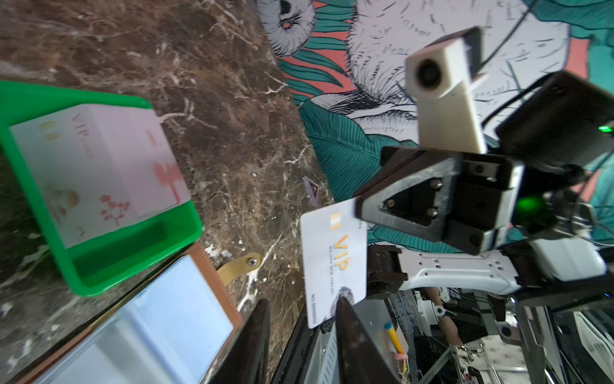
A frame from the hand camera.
To spot the green tray @ x=99, y=263 near the beginning of an edge-to-edge sweep of the photo, should the sweep begin at the right or left edge? Answer in JSON.

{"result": "left"}

If arms enter from the left and right edges of the photo and the nearer arm always does the grasp, should the left arm take the green tray @ x=99, y=263? Answer in JSON.

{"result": "yes"}

